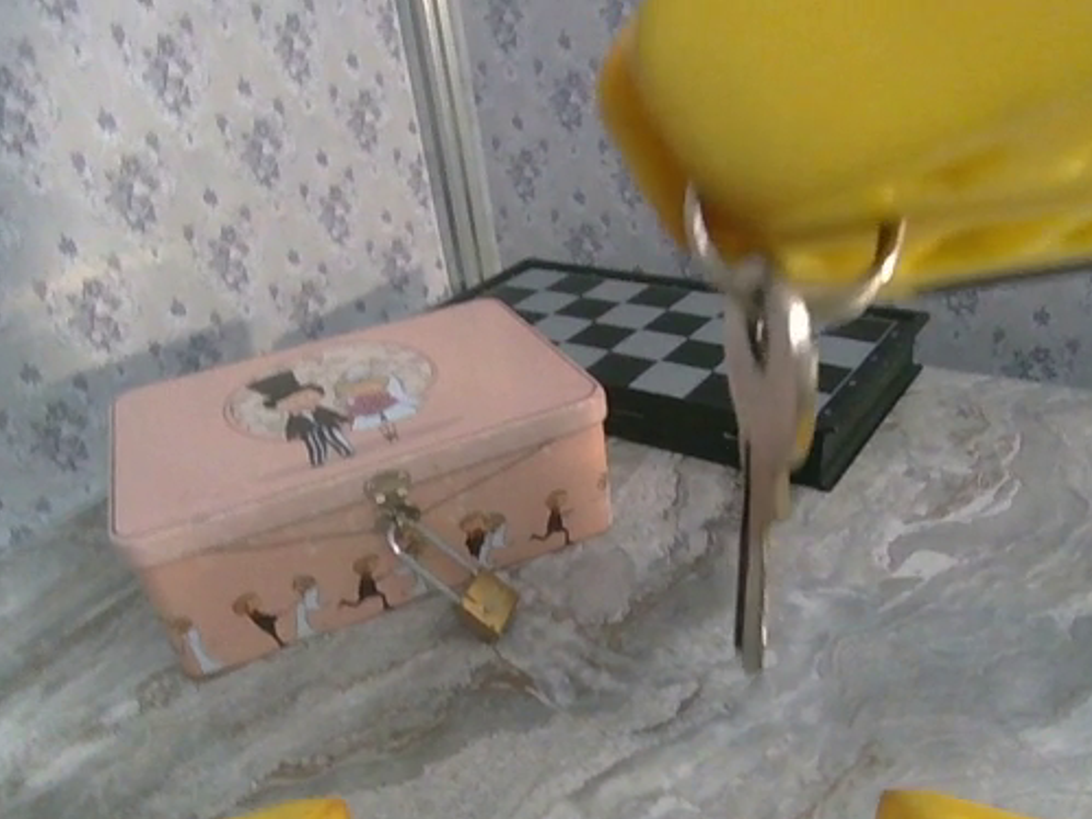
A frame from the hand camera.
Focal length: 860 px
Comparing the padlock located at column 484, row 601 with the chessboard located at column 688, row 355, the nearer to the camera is the padlock.
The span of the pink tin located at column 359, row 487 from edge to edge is 9.4 inches.
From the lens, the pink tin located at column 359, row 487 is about 15.9 inches away.
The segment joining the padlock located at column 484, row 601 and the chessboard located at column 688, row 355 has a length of 9.6 inches.
